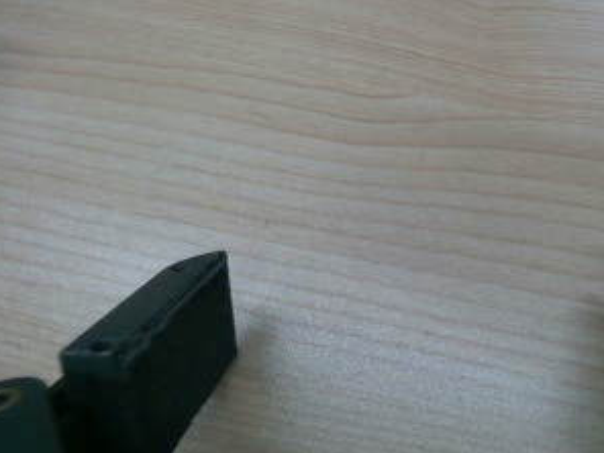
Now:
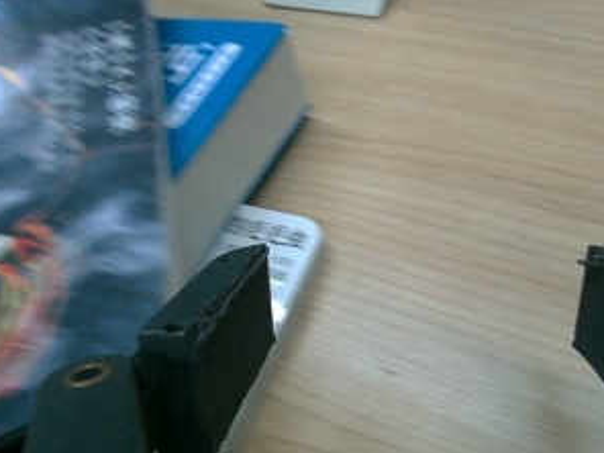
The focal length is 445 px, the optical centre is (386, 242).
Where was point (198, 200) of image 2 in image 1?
out of view
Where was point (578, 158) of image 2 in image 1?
[297, 62]
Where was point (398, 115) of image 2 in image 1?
[93, 22]
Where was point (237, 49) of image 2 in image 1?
out of view
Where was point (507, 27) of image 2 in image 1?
out of view
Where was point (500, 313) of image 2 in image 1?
[169, 251]
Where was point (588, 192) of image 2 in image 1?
[300, 101]
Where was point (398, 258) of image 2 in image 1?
[54, 196]
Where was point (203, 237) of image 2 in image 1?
out of view
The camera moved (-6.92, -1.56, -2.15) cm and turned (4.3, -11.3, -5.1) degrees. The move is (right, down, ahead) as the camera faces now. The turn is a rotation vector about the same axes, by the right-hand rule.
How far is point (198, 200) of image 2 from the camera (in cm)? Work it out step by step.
Match in image 1: out of view, so can't triangulate
Estimated depth ≈ 14.6 cm
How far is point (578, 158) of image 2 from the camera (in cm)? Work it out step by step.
Match in image 1: (297, 62)
Lens distortion: small
With the camera's turn undone = (297, 62) rotated by (-4.3, 11.3, 5.1) degrees = (401, 99)
Shift in x = 401 - 578 = -177 px
Pixels from centre = 401 - 386 = 15 px
Depth = (focal length × move right - pixels from centre × move ahead) / shift = (445 × (-6.92) - 15 × (-2.15)) / (-177) = (-3079.4 - (-32.25)) / (-177) = -3047.15 / (-177) = 17.2 cm
